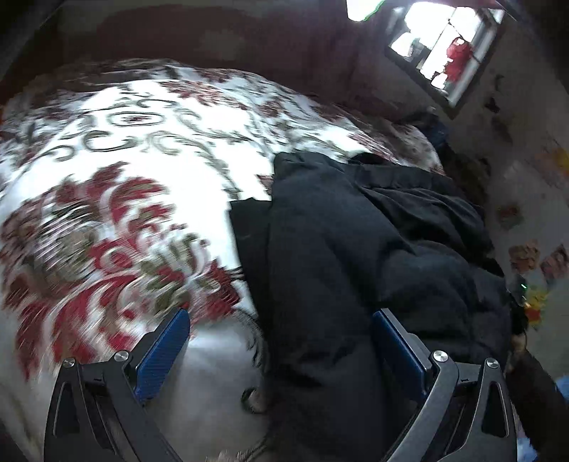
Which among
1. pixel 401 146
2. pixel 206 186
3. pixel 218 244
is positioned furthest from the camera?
pixel 401 146

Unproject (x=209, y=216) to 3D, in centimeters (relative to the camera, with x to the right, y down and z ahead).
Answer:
(-4.8, -2.0, 14.3)

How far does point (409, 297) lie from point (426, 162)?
1170mm

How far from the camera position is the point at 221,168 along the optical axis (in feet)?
0.619

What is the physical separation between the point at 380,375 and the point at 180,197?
0.161 metres

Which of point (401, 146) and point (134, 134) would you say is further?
point (401, 146)

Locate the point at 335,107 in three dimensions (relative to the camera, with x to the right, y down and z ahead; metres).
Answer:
(0.239, -0.600, 0.783)

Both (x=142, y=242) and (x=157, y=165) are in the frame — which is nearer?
(x=142, y=242)

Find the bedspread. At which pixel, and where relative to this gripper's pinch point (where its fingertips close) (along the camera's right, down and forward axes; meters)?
(125, 160), offset (-0.120, -0.101, -0.003)

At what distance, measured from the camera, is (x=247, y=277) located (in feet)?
0.416

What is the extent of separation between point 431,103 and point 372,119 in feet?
2.021

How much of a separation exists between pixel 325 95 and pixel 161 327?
1.160 m

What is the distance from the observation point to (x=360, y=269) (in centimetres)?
11.4

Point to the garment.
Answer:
(373, 249)

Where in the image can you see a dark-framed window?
(445, 53)

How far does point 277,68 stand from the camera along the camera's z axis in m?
0.743

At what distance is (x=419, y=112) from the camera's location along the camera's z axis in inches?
40.62

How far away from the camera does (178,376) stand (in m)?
0.076

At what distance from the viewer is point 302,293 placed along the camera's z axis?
10.3 cm

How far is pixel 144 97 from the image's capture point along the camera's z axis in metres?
0.210
